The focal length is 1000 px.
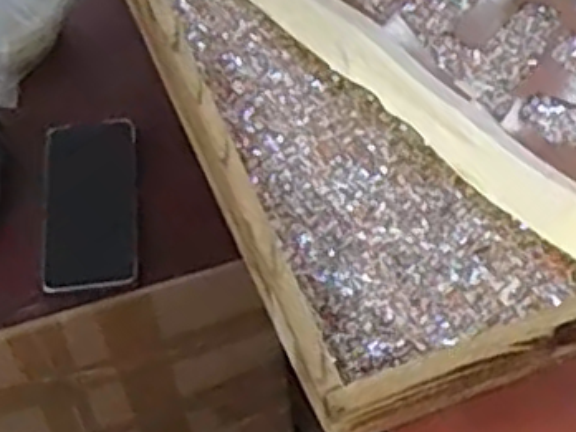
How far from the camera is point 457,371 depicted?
0.503 meters

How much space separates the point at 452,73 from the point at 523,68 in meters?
0.045

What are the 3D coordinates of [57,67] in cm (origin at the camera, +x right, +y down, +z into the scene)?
(-21.0, -13.5, 89.6)

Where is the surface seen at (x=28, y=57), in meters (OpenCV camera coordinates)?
(-0.230, -0.141, 0.874)

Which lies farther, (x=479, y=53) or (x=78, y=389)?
(x=78, y=389)

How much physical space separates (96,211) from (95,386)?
182mm

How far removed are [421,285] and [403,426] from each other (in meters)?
0.077

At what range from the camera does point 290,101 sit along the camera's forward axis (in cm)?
62.3

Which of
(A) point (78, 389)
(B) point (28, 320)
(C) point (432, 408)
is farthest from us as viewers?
(A) point (78, 389)

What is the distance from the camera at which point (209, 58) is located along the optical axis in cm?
63.8

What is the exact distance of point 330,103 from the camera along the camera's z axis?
0.629 m

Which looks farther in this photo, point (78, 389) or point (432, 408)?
point (78, 389)

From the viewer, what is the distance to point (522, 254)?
561 millimetres

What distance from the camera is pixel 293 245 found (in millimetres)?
561

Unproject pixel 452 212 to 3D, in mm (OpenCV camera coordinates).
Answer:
(95, -2, 580)

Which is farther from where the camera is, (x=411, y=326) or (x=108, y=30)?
(x=108, y=30)

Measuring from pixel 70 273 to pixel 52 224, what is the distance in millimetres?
42

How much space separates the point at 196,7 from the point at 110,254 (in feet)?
0.679

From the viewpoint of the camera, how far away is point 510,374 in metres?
0.534

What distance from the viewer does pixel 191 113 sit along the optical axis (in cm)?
56.2

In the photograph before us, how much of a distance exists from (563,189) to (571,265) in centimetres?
5.4

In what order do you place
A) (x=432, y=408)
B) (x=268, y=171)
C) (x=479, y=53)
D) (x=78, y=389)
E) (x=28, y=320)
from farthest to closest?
(x=78, y=389) → (x=28, y=320) → (x=479, y=53) → (x=268, y=171) → (x=432, y=408)

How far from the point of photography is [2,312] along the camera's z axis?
0.751 meters
